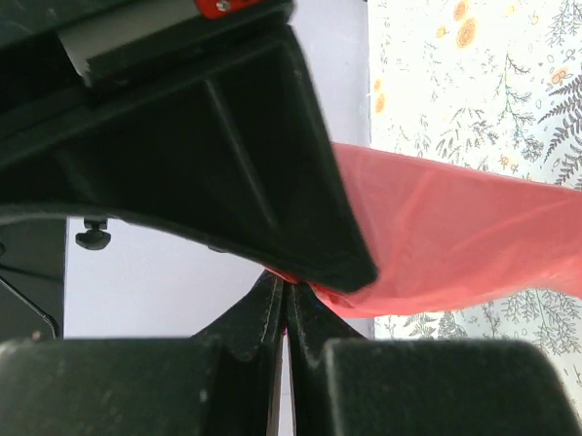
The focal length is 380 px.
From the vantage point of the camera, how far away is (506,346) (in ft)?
0.11

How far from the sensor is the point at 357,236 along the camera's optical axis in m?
0.12

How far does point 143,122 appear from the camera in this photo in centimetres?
9.4

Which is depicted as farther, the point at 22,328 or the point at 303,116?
the point at 22,328

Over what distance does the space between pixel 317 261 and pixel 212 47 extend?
2.61 inches

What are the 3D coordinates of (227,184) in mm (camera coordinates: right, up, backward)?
(-18, 9, -106)

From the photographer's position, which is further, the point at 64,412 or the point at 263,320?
the point at 263,320

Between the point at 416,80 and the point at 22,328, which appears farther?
the point at 416,80

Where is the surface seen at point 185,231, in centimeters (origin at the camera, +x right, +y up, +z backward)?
(-2.9, -0.4, -10.5)

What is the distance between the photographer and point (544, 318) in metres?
0.38

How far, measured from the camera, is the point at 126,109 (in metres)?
0.09

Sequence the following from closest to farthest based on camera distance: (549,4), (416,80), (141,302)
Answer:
1. (549,4)
2. (141,302)
3. (416,80)

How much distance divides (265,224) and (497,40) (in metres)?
0.48

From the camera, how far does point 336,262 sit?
4.73 inches

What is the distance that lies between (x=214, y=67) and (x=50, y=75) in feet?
0.12

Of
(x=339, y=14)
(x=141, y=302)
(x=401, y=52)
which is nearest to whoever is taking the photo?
(x=141, y=302)

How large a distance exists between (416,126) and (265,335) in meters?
0.57

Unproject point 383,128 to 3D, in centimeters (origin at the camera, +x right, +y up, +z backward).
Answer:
(16.3, 15.7, -67.5)

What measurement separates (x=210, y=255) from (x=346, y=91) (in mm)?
410

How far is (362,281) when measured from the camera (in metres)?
0.12

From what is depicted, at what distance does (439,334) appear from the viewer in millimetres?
508

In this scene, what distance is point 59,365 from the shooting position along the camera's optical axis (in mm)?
32

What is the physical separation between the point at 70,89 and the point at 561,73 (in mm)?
449
